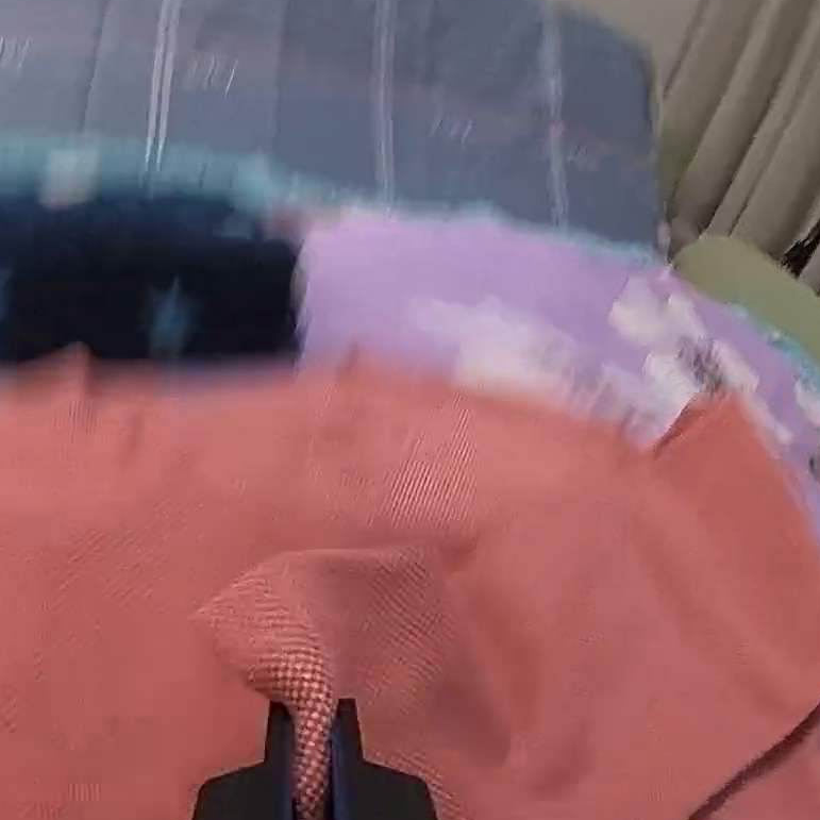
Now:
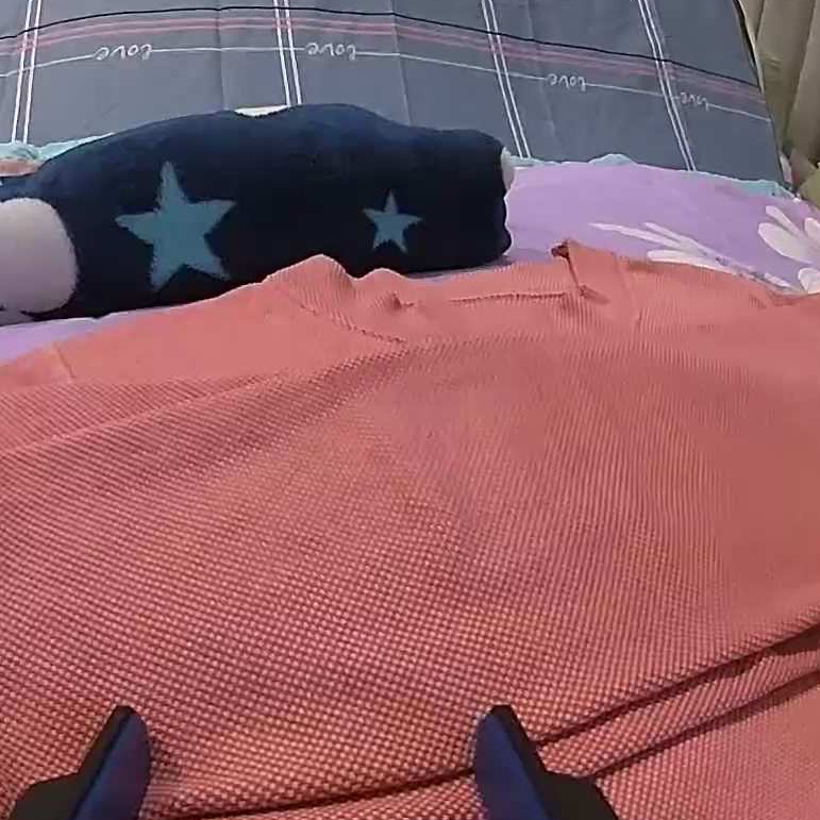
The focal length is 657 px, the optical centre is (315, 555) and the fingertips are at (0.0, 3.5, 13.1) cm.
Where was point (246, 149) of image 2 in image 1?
[38, 233]
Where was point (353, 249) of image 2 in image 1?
[129, 337]
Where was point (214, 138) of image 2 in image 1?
[8, 218]
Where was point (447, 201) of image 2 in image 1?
[235, 291]
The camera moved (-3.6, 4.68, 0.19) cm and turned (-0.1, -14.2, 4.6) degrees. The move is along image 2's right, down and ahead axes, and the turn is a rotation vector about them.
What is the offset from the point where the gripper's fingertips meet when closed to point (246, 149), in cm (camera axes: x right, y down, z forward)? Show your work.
Same point in image 1: (38, 233)
Lens distortion: too large to triangulate
Estimated depth ≈ 24.9 cm
Right of the camera ≈ -3.1 cm
Down from the camera ≈ -18.0 cm
Offset = (right, down, depth) − fingertips = (-3.1, -18.0, 24.9) − (0.0, 3.5, 13.1) = (-3.1, -21.5, 11.8) cm
Would closing now pinch that exact spot? no
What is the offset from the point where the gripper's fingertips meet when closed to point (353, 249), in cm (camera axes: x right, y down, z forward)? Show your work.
Same point in image 1: (129, 337)
Lens distortion: too large to triangulate
Estimated depth ≈ 26.6 cm
Right of the camera ≈ 1.7 cm
Down from the camera ≈ -13.5 cm
Offset = (right, down, depth) − fingertips = (1.7, -13.5, 26.6) − (0.0, 3.5, 13.1) = (1.7, -17.0, 13.5) cm
Would closing now pinch that exact spot? no
